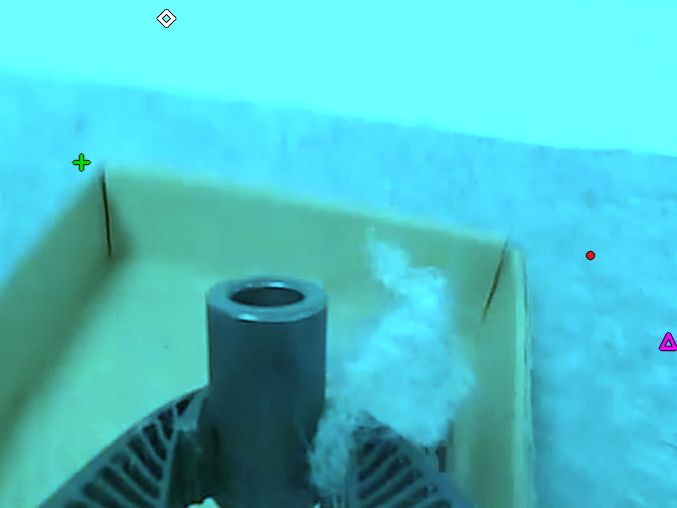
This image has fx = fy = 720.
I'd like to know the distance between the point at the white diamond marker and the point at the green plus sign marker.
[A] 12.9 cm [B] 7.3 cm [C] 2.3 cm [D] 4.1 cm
A

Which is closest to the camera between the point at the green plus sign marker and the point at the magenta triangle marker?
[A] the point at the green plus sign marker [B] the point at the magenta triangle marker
B

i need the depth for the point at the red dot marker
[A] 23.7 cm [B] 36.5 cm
B

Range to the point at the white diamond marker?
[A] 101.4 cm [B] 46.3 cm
B

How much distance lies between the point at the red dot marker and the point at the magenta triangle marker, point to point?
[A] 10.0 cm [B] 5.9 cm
B

